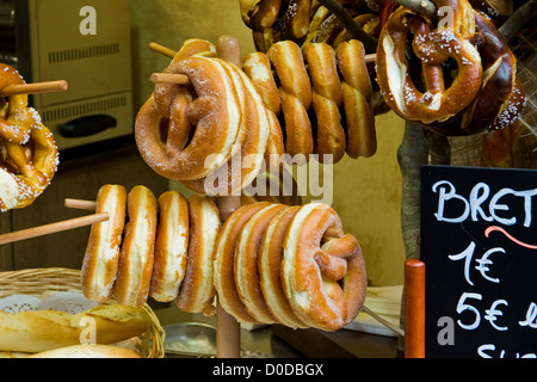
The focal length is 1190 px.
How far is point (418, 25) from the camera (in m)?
1.346
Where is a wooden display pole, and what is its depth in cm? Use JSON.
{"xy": [226, 209], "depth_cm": 140.3}
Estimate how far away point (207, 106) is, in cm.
131.3
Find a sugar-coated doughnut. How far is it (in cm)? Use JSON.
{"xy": [276, 269], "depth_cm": 130.4}
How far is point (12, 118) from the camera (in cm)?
130.0
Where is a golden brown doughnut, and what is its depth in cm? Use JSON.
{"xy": [322, 270], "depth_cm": 131.4}
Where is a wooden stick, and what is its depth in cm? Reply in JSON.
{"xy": [414, 309], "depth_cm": 120.2}
